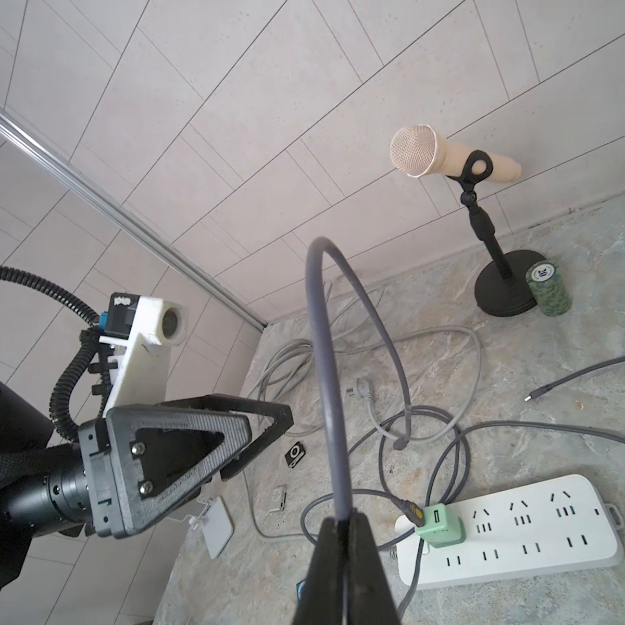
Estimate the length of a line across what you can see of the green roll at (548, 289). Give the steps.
True span ≈ 7.6 cm
Edges: (536, 263), (560, 314)
Span in the image = √((560 − 536)² + (314 − 263)²) = 56 px
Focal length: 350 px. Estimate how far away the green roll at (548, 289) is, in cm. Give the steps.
Distance = focal length × true span / span in the image = 350 × 7.6 / 56 = 47.5 cm
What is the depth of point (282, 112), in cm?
56.4
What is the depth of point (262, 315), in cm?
105.0
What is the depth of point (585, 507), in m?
0.340
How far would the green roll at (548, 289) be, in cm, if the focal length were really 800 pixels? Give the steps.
Distance = focal length × true span / span in the image = 800 × 7.6 / 56 = 108.6 cm
